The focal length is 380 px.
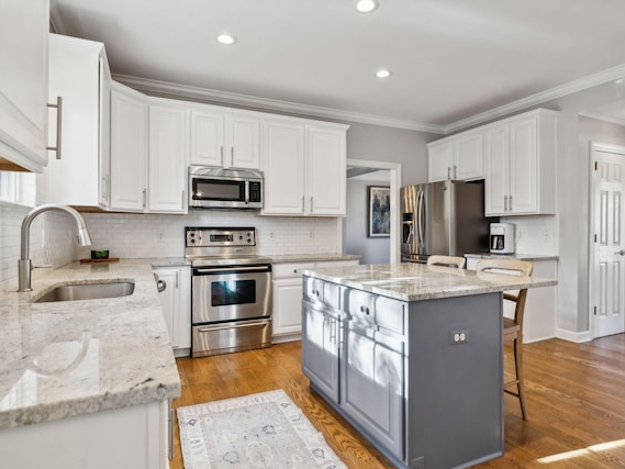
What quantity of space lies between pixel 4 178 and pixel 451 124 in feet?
16.3

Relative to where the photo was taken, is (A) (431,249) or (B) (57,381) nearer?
(B) (57,381)

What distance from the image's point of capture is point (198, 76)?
3702mm

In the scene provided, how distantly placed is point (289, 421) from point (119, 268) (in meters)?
1.64

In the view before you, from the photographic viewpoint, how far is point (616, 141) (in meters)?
4.20

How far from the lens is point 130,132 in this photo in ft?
10.9

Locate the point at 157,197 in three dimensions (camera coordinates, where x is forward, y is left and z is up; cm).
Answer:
(357, 143, 34)

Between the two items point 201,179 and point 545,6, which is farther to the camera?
point 201,179

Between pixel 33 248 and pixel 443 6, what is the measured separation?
2.97 meters

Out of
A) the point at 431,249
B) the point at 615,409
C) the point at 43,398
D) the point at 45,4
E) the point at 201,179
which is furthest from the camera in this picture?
the point at 431,249

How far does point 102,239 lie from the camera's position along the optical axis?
3.66m

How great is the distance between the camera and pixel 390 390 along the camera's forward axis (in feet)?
5.85

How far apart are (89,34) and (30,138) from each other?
2496mm

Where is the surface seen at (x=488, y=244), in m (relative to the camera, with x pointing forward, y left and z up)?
(4.59, -2.12, -0.12)

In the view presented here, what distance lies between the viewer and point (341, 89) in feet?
13.2

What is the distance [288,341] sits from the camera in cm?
397

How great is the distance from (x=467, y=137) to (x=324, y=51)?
232cm

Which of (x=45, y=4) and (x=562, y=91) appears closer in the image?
(x=45, y=4)

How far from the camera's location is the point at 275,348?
3.74 m

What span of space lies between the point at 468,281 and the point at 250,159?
2615 millimetres

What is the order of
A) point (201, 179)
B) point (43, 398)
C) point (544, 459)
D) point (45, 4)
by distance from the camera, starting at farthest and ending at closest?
point (201, 179), point (544, 459), point (45, 4), point (43, 398)

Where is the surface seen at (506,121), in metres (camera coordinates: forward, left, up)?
(4.13, -2.11, 1.23)

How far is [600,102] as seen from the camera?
364 cm
